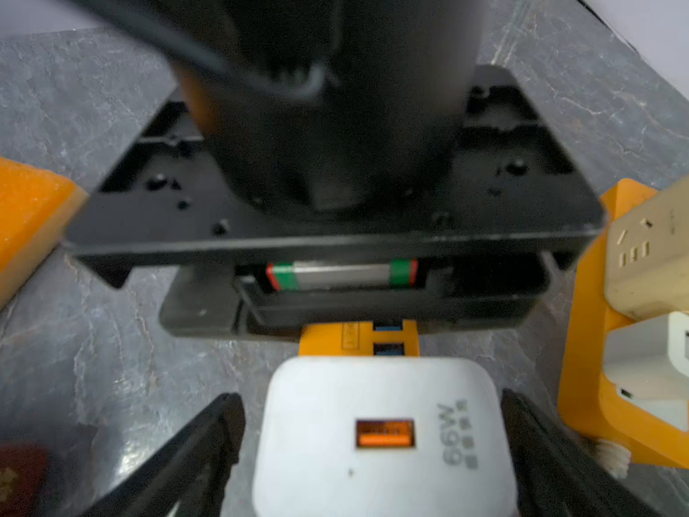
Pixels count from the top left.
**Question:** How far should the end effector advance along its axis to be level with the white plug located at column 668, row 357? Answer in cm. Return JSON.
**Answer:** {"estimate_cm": 2.7}

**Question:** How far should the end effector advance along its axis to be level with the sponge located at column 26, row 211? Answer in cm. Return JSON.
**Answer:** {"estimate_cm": 9.5}

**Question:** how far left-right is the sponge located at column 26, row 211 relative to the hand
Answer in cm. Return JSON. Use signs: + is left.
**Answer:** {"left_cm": 19.4}

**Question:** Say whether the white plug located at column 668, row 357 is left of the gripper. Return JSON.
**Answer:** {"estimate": false}

